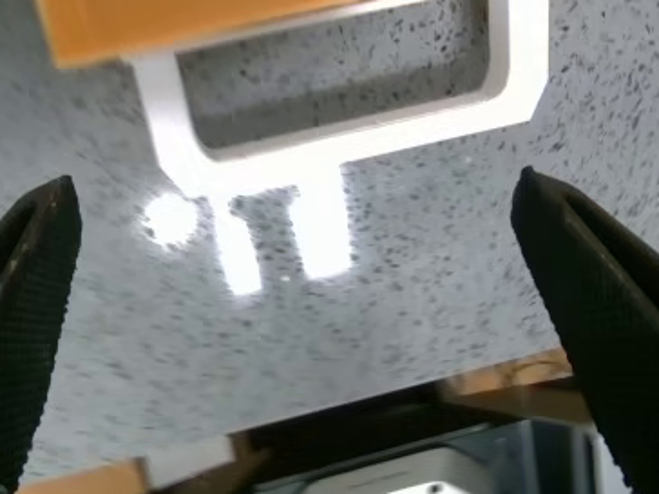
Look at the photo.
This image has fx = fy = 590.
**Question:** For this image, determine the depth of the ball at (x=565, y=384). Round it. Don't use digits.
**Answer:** no ball in this image

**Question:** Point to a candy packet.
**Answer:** not found

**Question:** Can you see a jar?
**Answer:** no

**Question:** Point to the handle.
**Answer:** (x=348, y=140)

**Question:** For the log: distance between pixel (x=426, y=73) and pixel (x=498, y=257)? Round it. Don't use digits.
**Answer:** four inches

